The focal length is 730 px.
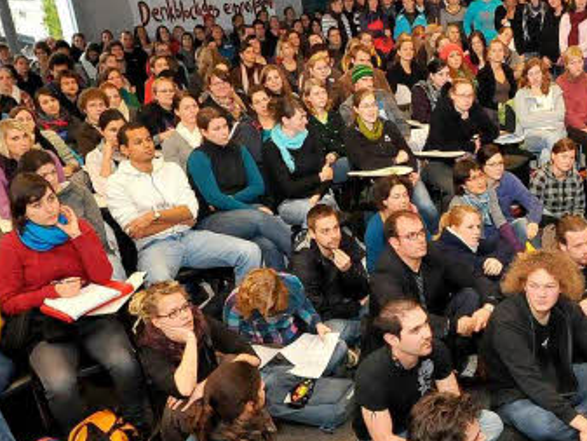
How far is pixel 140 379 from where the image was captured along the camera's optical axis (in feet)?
13.3

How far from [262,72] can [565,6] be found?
510 cm

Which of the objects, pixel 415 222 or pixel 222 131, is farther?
pixel 222 131

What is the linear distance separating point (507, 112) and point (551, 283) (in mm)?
3878

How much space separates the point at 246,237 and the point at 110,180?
927 millimetres

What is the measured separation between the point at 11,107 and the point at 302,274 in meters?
4.60

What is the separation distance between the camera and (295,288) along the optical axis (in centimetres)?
429

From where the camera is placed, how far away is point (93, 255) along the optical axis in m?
4.35

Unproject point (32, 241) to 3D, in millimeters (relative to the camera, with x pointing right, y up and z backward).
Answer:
(-1253, -141, -4243)

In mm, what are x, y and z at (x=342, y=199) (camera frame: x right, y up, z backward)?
(464, 166, -6409)

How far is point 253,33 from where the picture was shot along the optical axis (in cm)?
1115

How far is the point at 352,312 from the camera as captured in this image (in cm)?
445

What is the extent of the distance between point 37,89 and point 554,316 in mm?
8433

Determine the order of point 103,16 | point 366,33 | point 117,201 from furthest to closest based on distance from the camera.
point 103,16, point 366,33, point 117,201

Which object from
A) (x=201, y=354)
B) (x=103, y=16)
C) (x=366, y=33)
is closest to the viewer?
(x=201, y=354)

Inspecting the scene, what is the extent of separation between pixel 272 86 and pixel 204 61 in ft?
5.68

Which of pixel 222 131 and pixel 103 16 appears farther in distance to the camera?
pixel 103 16

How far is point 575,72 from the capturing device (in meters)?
6.85

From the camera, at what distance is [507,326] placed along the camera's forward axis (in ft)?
10.9

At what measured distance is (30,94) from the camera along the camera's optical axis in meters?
9.93

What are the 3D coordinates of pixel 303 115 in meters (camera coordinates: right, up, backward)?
(0.15, 0.79, -6.05)

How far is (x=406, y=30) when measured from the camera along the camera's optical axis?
11192mm
